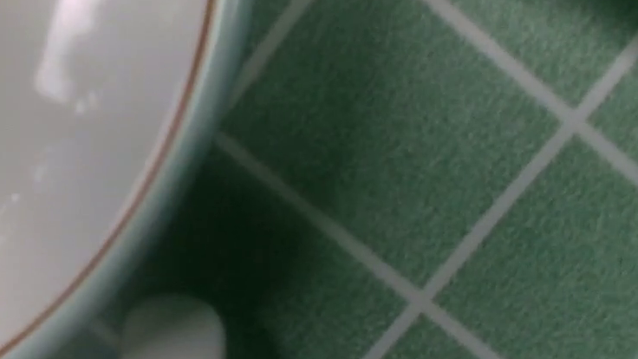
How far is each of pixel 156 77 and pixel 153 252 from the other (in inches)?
1.29

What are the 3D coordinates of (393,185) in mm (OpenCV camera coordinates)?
(12, 1, 128)

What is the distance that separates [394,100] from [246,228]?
0.104 ft

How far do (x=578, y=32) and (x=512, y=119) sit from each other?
16 millimetres

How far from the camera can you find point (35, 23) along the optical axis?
114mm

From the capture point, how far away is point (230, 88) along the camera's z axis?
0.398 feet

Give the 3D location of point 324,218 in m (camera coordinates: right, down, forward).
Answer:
(0.001, 0.006, 0.129)

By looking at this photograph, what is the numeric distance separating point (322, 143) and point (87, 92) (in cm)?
3.7

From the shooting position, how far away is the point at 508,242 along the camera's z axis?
0.13 metres

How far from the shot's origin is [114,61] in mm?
110

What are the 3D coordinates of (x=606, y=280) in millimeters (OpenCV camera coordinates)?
(47, 17, 129)

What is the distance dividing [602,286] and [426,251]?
3.0 centimetres

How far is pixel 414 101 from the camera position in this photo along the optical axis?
0.13 metres

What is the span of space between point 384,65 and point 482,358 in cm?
5.1

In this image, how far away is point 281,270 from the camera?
0.13m

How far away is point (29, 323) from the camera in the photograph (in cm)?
11.4

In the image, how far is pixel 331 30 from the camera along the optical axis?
0.12 metres

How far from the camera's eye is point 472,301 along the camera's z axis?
0.13 meters
